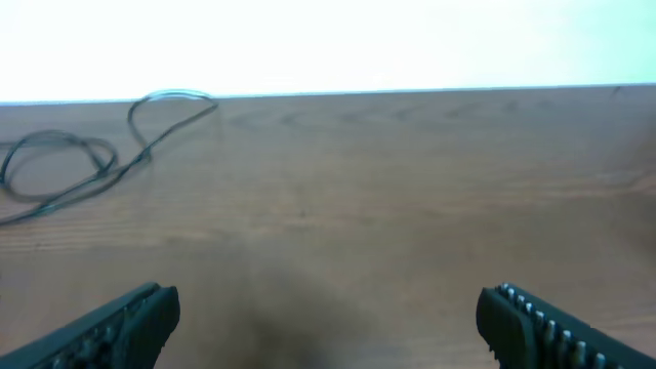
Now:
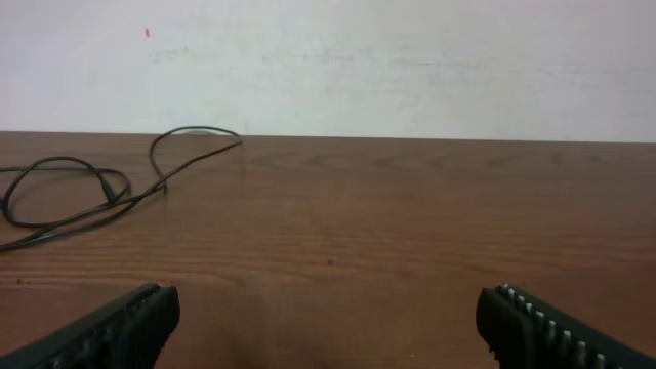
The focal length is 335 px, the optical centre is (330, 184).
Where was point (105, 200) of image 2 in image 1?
[96, 169]
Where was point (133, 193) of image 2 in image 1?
[121, 162]
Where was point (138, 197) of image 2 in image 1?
[127, 166]
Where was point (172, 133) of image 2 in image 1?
[148, 100]
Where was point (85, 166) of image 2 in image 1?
[70, 139]
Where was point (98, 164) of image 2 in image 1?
[82, 133]
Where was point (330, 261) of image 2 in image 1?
[303, 213]
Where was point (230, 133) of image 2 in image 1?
[203, 98]
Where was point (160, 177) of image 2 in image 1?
[144, 145]
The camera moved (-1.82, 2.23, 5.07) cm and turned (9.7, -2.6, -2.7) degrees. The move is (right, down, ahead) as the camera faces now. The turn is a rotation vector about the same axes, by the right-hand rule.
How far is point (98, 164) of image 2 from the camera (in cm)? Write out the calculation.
Match in image 1: (82, 133)
Lens distortion: small
Corrected for the turn = (82, 133) rotated by (-9.7, 2.6, 2.7) degrees = (109, 180)
Disparity in y = 180 − 164 = 16 px
Pixels from centre = 180 − 184 = -4 px
Depth = (focal length × move down − pixels from centre × move ahead) / disparity = (335 × 2.23 − (-4) × 5.07) / 16 = (747.05 − (-20.28)) / 16 = 767.33 / 16 = 48.0 cm
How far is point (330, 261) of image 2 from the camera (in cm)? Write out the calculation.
Match in image 1: (303, 213)
Lens distortion: small
Corrected for the turn = (303, 213) rotated by (-9.7, 2.6, 2.7) degrees = (315, 270)
Disparity in x = 315 − 330 = -15 px
Pixels from centre = 315 − 330 = -15 px
Depth = (focal length × move right − pixels from centre × move ahead) / disparity = (335 × (-1.82) − (-15) × 5.07) / (-15) = (-609.7 − (-76.05)) / (-15) = -533.65 / (-15) = 35.6 cm
